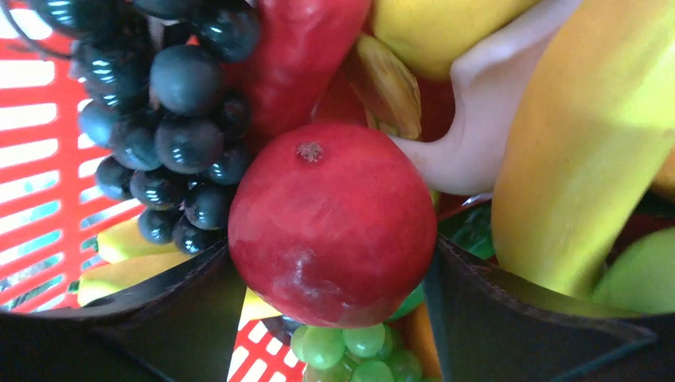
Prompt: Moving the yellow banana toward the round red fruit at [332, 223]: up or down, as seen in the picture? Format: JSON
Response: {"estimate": "down"}

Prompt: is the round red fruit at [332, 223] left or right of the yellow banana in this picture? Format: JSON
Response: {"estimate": "left"}

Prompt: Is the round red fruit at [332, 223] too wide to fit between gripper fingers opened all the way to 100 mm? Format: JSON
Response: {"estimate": false}

